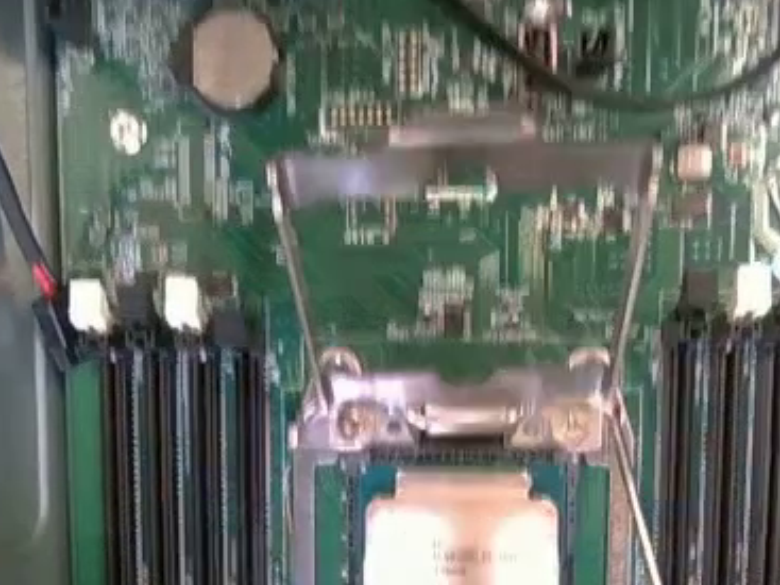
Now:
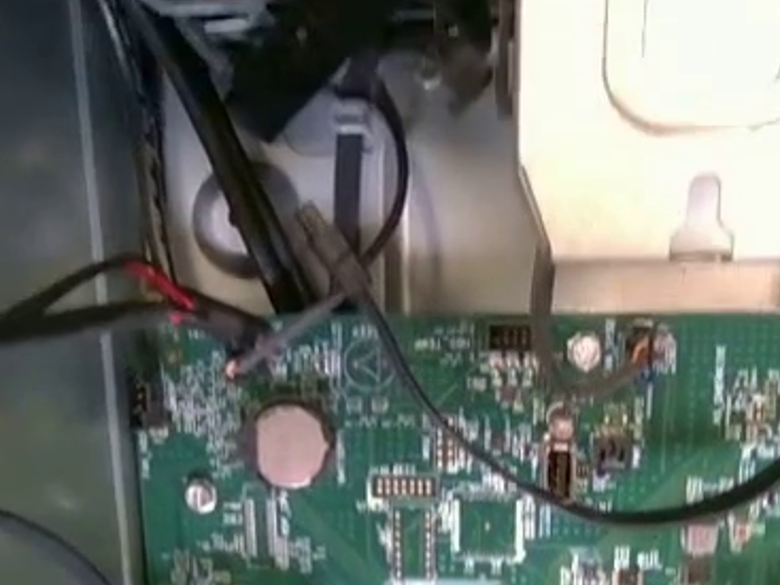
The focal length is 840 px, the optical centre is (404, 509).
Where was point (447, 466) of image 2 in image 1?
[410, 90]
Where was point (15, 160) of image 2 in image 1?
out of view
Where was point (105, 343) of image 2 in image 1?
out of view
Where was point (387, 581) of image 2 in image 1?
[341, 231]
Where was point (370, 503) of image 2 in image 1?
[324, 137]
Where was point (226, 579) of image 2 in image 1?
[153, 235]
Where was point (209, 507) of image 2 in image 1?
[137, 145]
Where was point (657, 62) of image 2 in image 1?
out of view
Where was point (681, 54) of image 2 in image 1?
out of view
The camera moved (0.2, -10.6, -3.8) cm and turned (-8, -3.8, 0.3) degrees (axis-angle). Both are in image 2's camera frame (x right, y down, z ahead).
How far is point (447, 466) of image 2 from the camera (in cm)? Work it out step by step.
Same point in image 1: (410, 90)
Lens distortion: small
Corrected for the turn = (410, 90) rotated by (8, 3.8, -0.3) degrees = (466, -70)
Disparity in y = -70 - 466 = -536 px
Pixels from centre = -70 - 509 = -579 px
Depth = (focal length · move down - pixels from centre · move ahead) / disparity = (840 · (-10.6) - (-579) · (-3.8)) / (-536) = (-8904 - 2200.2) / (-536) = -11104.2 / (-536) = 20.7 cm
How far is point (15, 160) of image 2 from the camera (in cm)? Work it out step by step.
Same point in image 1: out of view, so can't triangulate
Depth ≈ 16.7 cm
